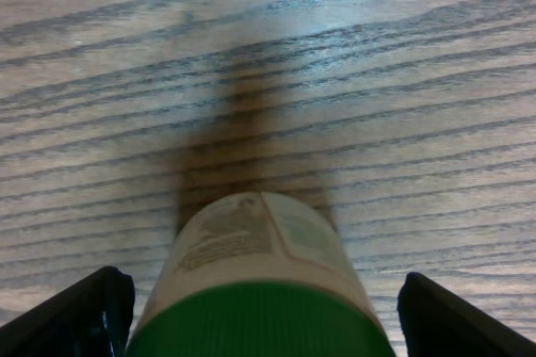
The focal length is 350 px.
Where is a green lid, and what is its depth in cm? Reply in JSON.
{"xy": [250, 319], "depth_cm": 7.1}
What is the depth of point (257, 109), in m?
0.125
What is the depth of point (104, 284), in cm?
8.5
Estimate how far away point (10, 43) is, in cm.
11.8
